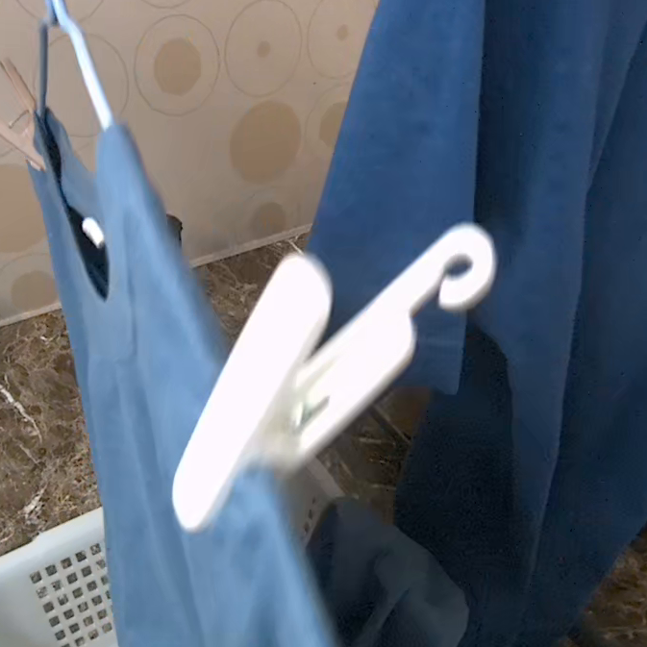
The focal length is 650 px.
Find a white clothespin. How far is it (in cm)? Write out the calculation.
Location: (289, 396)
Opposite edges: (258, 300), (363, 410)
Apparent size = √((363 − 258)² + (410 − 300)²) = 152 px
Real size ≈ 3.2 cm
Distance = focal length × real size ÷ apparent size = 650 × 3.2 ÷ 152 = 13.7 cm
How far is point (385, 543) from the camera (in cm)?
42.7
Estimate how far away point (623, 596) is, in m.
0.520
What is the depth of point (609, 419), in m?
0.414
